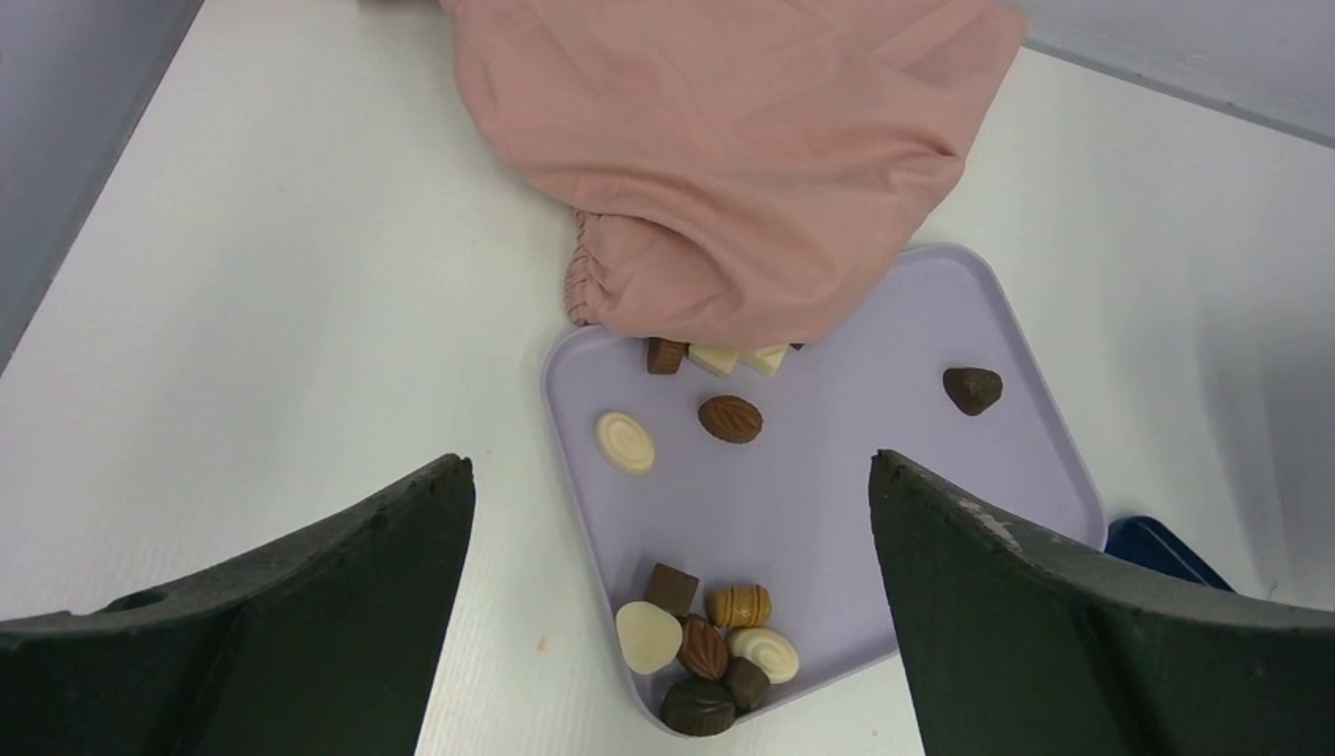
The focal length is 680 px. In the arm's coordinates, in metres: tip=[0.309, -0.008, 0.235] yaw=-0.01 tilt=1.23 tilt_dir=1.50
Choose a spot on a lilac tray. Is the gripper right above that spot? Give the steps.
Lilac tray: at (739, 512)
Going straight down, the gripper lands at: (593, 555)
Offset right in the picture ≈ 0.079 m
Offset up in the picture ≈ 0.024 m
Picture right, in the arm's axes = (cos(yaw), sin(yaw)) = (cos(-0.01), sin(-0.01)) = (1.000, -0.010)
Picture up, in the arm's axes = (-sin(yaw), cos(yaw)) = (0.010, 1.000)
Move = offset right × picture right + offset up × picture up = 0.079 × (1.000, -0.010) + 0.024 × (0.010, 1.000) = (0.079, 0.023) m
New position = tip + move = (0.309, -0.008) + (0.079, 0.023) = (0.388, 0.015) m
Length of the move = √(0.079² + 0.023²) = 0.082 m
Lined up (within 0.02 m)? 0.082 ≥ 0.02, so no
